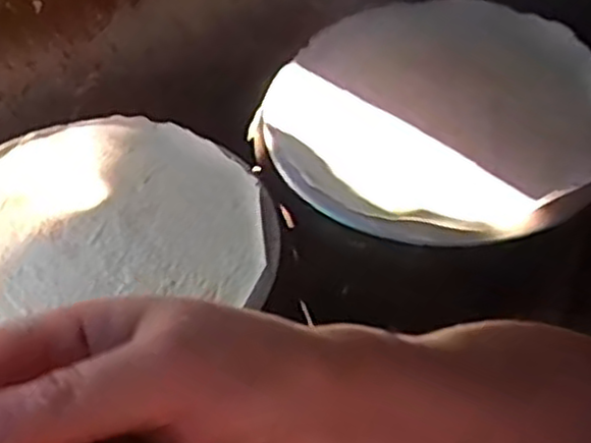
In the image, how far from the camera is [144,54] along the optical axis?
106.9 cm

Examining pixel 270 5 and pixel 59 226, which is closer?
pixel 59 226

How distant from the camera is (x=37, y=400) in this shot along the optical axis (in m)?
0.184

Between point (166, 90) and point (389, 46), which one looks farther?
point (166, 90)

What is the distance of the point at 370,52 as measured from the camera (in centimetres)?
91.7

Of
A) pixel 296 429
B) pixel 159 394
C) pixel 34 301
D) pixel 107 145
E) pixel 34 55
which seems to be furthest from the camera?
pixel 34 55

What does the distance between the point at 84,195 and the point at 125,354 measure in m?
0.649

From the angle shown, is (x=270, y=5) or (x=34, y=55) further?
(x=270, y=5)

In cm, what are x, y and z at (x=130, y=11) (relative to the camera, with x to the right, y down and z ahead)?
(-22.1, -28.1, 101.8)

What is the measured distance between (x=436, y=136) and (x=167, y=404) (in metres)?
0.694

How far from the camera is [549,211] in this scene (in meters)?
0.770

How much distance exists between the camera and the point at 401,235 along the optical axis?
758 mm

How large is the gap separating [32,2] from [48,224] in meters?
0.314

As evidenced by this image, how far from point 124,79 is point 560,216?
617 mm

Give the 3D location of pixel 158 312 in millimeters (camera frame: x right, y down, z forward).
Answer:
(-39, 26, 214)

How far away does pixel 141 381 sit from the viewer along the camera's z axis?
0.193 meters

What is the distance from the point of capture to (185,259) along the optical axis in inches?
28.99

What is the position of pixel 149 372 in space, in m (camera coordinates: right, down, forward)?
(-0.038, 0.039, 0.194)

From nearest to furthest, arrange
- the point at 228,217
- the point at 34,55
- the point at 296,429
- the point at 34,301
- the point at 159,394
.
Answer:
the point at 159,394 → the point at 296,429 → the point at 34,301 → the point at 228,217 → the point at 34,55

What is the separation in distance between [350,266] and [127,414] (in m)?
0.637

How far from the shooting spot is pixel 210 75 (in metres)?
1.155

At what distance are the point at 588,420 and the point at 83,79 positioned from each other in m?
0.866

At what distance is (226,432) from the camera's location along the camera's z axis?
0.675ft
